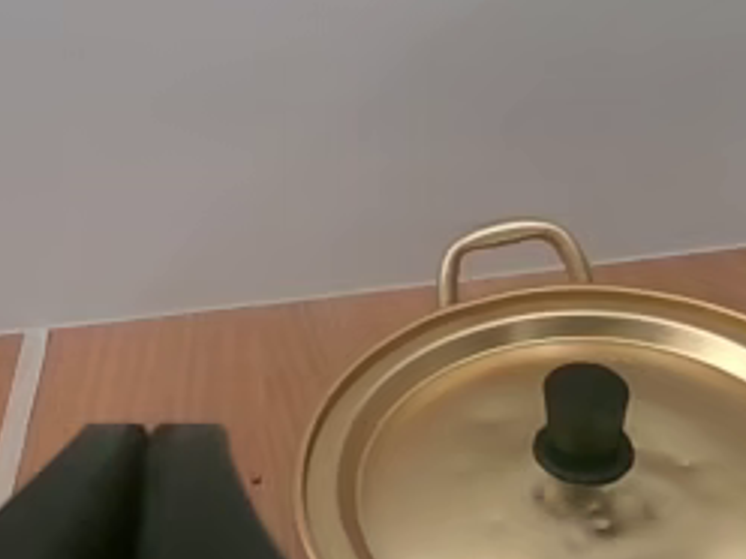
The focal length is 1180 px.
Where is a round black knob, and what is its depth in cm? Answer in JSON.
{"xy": [579, 446], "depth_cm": 32.3}
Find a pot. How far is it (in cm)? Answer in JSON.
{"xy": [612, 515], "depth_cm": 31.5}
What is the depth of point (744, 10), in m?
0.483
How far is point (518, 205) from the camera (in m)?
0.531
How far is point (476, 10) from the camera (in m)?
0.483
